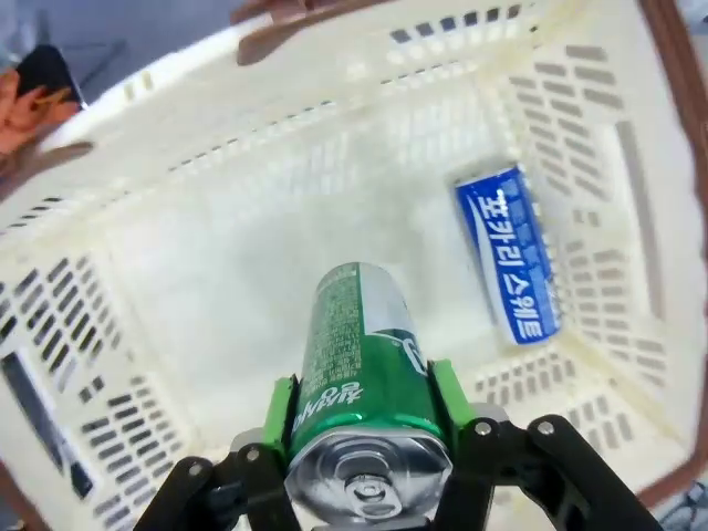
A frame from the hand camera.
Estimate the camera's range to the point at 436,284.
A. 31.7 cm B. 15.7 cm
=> A
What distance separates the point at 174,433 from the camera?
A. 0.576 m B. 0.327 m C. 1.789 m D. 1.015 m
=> B
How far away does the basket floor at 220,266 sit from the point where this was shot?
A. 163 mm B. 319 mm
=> B
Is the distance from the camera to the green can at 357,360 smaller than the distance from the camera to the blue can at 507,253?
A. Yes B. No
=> A
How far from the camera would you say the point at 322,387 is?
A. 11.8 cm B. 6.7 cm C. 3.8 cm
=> A
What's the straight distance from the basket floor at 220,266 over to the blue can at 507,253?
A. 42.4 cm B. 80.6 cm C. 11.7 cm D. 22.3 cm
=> D
